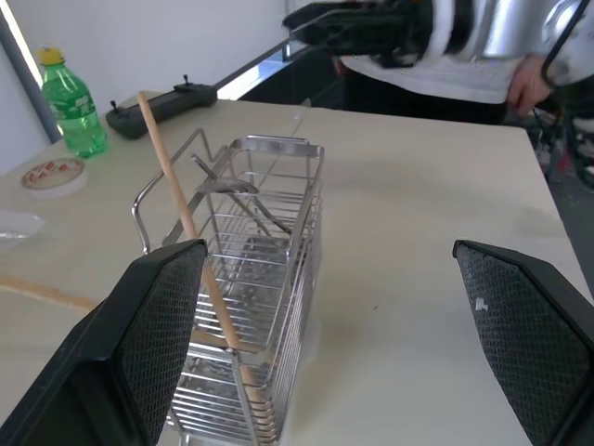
is the point at (204, 110) closer than 40 cm to the camera Answer: no
What distance separates the point at (285, 120) from the person at (520, 84) in centimeters? Round it. Answer: 59 cm
Does the point at (285, 120) or the person at (520, 84) sit farther from the camera? Answer: the person at (520, 84)
How far into the scene is the point at (58, 169), counting from the camera in centimeters? Round it. Answer: 58 cm
The point at (142, 421) — depth in centimeters? Round it. Answer: 6 cm
The point at (565, 109) — depth in centimeters? Round it. Answer: 28 cm
Hey, which is nearer the camera, the point at (491, 233) or the point at (511, 257)? Answer: the point at (511, 257)
